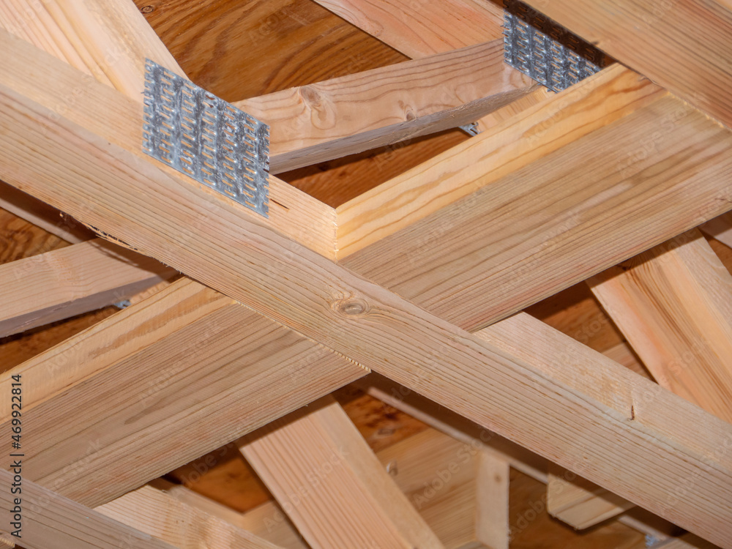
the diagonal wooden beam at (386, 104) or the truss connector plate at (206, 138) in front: the truss connector plate
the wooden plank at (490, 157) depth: 110 centimeters
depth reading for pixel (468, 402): 118 centimeters
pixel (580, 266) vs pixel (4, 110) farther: pixel (580, 266)
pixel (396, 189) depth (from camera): 110 centimeters
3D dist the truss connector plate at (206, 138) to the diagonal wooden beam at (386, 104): 29 centimeters
